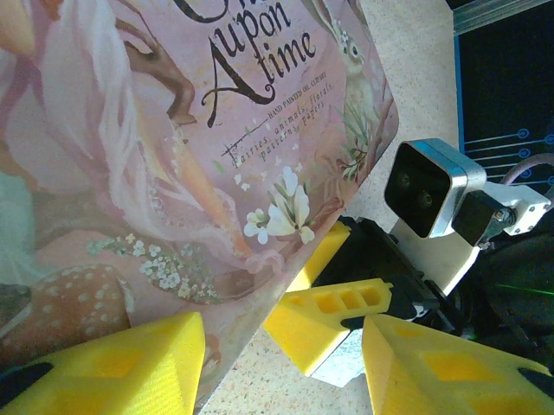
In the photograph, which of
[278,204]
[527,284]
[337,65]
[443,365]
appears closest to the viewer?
[443,365]

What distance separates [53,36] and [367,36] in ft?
0.48

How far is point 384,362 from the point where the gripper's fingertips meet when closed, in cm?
2.9

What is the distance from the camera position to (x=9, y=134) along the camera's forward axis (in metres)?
0.07

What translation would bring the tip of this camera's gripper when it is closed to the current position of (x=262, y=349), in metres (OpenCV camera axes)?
(-0.011, 0.065, 0.140)

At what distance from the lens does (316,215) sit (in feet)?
0.47

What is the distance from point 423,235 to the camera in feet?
0.57

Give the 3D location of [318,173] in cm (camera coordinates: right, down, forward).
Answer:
(1.8, -1.4, 14.3)

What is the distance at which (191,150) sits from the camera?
0.10m

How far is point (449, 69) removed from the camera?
1.986 ft

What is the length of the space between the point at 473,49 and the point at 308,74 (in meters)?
0.72

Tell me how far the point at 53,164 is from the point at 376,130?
14.8cm

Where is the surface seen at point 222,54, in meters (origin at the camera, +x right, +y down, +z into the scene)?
(-0.017, -0.050, 0.109)

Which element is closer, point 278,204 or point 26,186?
point 26,186

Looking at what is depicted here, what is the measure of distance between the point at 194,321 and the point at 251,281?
0.04 meters

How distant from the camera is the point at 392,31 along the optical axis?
0.43 meters

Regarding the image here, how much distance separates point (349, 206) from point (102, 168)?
26.6 centimetres

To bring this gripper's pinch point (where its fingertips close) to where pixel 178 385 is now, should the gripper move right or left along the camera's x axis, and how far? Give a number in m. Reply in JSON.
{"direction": "left", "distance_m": 0.023}

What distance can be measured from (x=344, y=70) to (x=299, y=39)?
0.100 feet

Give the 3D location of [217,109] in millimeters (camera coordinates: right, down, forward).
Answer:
(-19, -31, 108)

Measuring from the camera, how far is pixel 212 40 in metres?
0.11

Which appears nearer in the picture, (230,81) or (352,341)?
(230,81)

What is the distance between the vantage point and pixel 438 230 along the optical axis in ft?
0.55

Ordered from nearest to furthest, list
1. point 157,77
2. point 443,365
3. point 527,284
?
point 443,365, point 157,77, point 527,284

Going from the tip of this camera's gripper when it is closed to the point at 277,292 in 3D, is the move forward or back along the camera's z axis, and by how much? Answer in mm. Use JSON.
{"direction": "forward", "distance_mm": 31}

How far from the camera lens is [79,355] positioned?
66 millimetres
